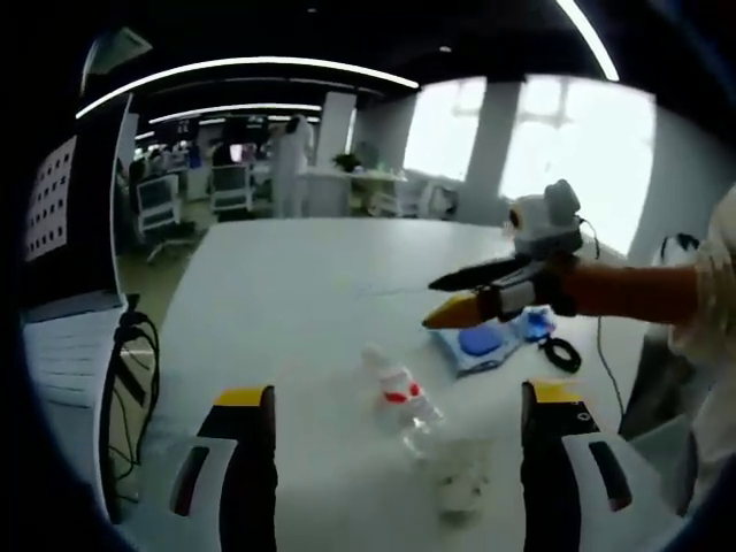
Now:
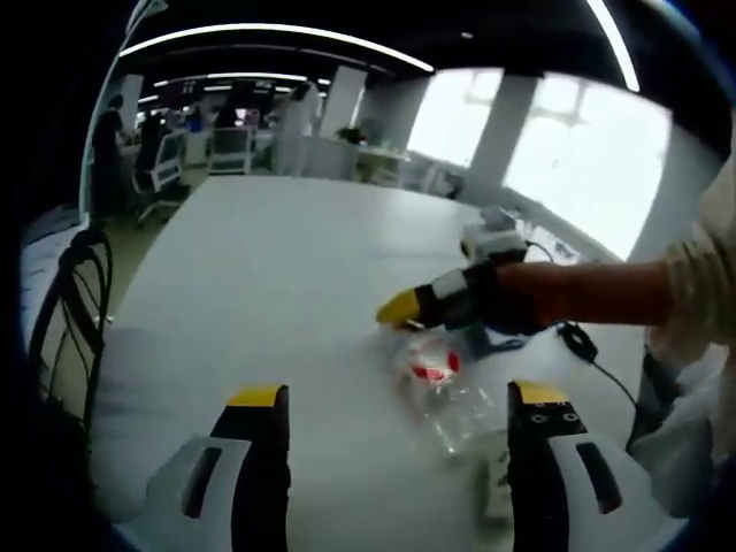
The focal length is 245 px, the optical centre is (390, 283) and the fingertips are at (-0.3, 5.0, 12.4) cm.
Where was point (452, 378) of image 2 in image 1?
[417, 401]
